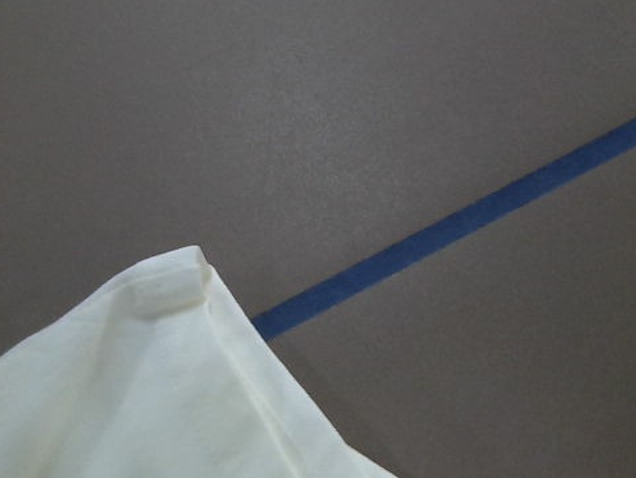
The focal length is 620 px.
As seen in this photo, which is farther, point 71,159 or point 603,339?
point 71,159

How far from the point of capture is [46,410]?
196 mm

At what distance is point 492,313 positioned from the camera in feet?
0.690

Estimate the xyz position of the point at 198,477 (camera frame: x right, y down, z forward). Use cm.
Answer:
(-3.6, 7.2, 18.6)

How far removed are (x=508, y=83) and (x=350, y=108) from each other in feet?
0.216

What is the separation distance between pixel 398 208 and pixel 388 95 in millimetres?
53

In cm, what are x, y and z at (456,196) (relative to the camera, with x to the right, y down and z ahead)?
(5.2, -1.6, 23.1)

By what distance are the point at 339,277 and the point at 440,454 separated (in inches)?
2.69

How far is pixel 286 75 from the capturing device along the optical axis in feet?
0.864

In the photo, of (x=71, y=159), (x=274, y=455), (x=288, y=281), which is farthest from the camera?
(x=71, y=159)

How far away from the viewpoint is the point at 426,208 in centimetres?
23.0

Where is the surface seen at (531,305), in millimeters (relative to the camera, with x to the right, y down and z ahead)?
(73, 23, 210)

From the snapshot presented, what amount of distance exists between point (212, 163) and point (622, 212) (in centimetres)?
15.6

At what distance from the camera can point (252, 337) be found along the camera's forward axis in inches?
8.18

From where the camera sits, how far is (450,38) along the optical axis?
0.871 ft

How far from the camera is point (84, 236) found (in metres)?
0.235

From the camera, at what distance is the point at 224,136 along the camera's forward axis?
25.1 cm

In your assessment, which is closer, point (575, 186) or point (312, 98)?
point (575, 186)

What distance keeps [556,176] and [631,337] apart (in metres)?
0.065

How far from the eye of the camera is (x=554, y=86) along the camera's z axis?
0.251 meters

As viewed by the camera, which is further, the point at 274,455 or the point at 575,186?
the point at 575,186

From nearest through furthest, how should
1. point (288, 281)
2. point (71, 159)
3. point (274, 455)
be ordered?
point (274, 455) → point (288, 281) → point (71, 159)

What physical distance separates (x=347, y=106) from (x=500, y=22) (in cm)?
7.9
